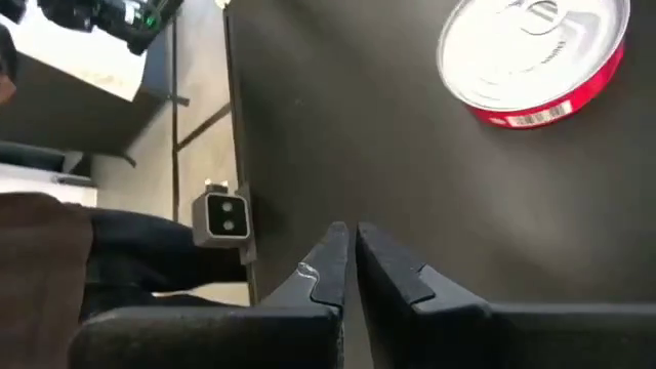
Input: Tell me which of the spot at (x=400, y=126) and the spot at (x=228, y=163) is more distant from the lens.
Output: the spot at (x=228, y=163)
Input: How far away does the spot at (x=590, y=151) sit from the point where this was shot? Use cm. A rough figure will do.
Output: 17 cm
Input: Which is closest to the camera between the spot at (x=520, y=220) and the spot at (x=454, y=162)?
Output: the spot at (x=520, y=220)
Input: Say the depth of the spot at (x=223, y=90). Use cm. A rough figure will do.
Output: 219 cm
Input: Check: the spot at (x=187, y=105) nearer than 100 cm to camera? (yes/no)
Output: no
